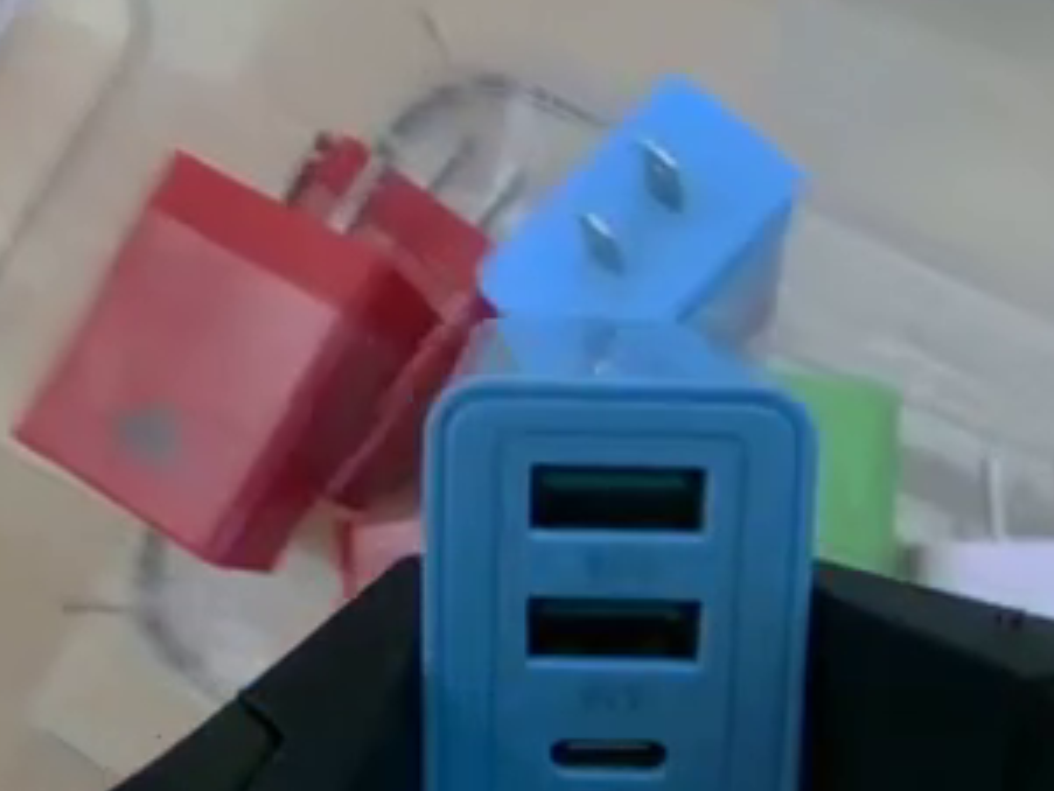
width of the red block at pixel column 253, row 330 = 5.0 centimetres
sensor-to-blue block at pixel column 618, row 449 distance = 7.9 centimetres
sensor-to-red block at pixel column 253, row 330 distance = 18.2 centimetres
